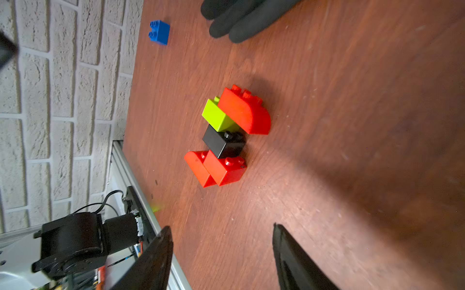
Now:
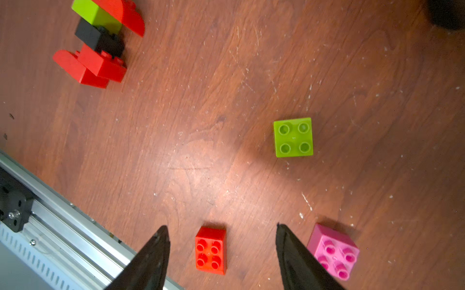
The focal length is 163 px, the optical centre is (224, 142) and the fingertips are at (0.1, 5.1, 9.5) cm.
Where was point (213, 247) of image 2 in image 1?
out of view
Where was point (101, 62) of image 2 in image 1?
[223, 172]
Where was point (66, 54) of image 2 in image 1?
[193, 156]
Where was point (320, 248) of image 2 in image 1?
out of view
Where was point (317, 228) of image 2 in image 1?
out of view
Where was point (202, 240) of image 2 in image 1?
out of view
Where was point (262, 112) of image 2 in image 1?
out of view
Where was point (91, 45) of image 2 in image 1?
[216, 153]
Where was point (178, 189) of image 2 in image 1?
out of view
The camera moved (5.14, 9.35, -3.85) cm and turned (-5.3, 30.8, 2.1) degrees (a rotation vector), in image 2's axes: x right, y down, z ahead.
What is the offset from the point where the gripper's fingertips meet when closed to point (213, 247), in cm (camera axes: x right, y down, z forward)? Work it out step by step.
In image 1: out of view, so can't triangulate
Depth: about 17.4 cm
Right of the camera: about -1.1 cm
Down from the camera: about 10.5 cm
Offset = (right, down, depth) - fingertips = (-1.1, 10.5, 17.4) - (0.1, 5.1, 9.5) = (-1.2, 5.4, 7.9) cm
Would the fingertips close on that exact spot? no
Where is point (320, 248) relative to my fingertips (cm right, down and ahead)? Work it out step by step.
In image 1: out of view, so can't triangulate
Depth: about 15.0 cm
Right of the camera: about 8.8 cm
Down from the camera: about 9.1 cm
Offset = (right, down, depth) - fingertips = (8.8, 9.1, 15.0) - (0.1, 5.1, 9.5) = (8.7, 4.0, 5.5) cm
Would the fingertips close on that exact spot? no
